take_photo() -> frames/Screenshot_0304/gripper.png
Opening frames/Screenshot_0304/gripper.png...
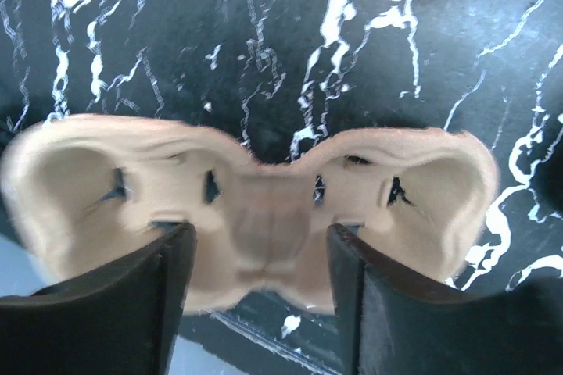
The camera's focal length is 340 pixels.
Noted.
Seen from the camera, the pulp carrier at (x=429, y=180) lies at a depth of 16.5 centimeters.
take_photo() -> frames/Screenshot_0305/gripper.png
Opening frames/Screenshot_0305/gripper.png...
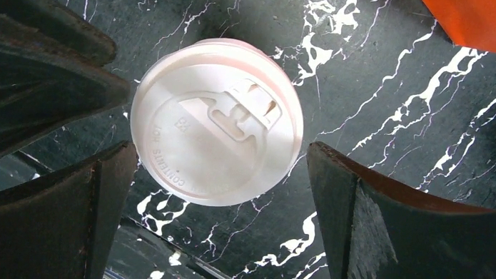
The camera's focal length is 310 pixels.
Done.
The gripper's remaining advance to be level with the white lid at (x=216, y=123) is 0.7 centimeters.
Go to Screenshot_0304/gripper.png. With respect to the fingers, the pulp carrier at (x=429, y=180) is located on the right.
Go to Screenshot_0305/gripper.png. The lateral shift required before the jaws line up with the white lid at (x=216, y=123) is 0.1 centimeters left.
